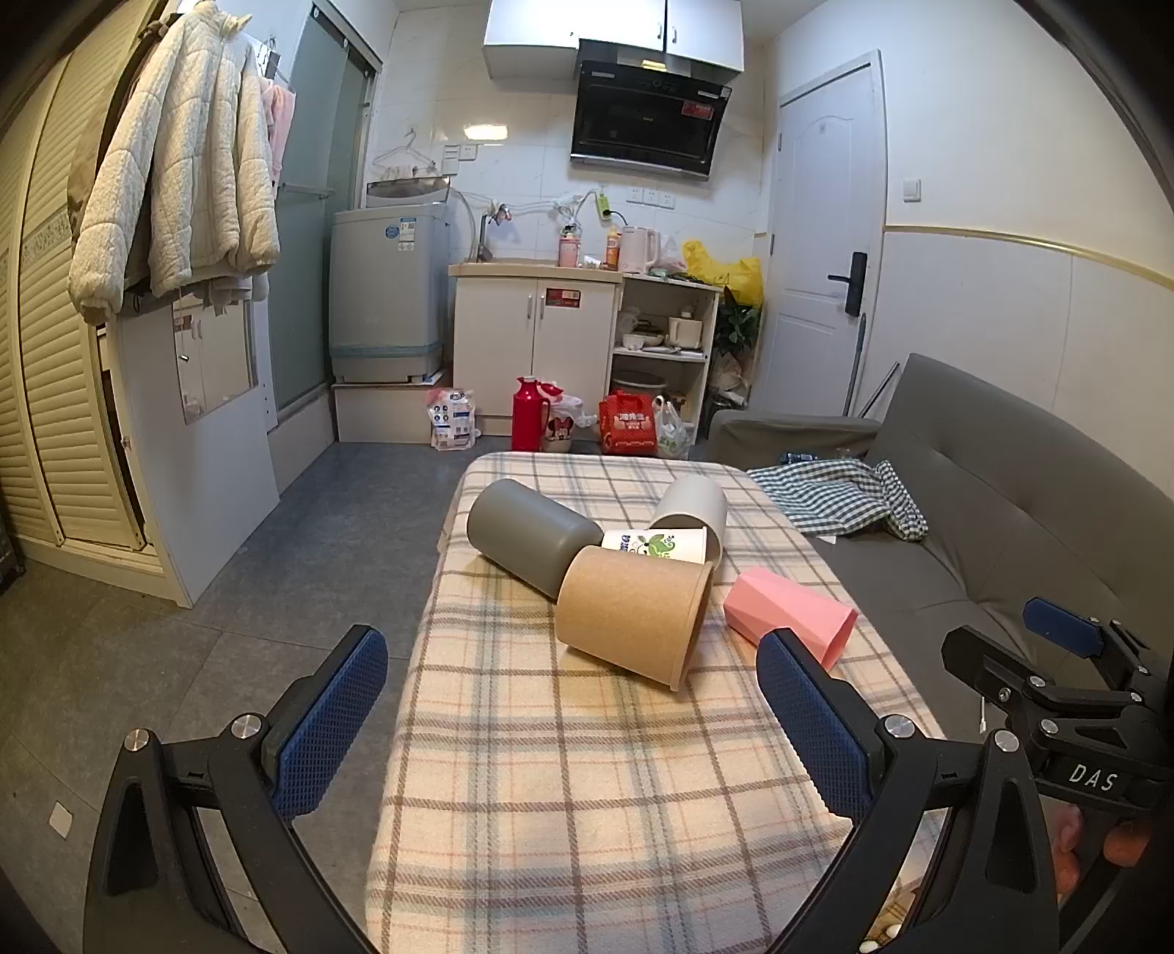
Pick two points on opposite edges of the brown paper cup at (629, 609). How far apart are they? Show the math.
Physical size: about 7.2 cm
Opposite edges: (612, 663), (647, 556)
Size in the image = sqrt((647 - 612)^2 + (663 - 556)^2) = 113 px
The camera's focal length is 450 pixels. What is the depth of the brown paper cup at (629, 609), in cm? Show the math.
Distance from the camera = focal length * physical size / size in the image = 450 * 7.2 / 113 = 28.7 cm
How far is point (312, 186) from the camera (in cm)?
127.2
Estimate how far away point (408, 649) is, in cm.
94.5
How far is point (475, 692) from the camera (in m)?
0.27
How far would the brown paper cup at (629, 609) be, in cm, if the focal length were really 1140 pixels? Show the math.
Distance from the camera = focal length * physical size / size in the image = 1140 * 7.2 / 113 = 72.6 cm
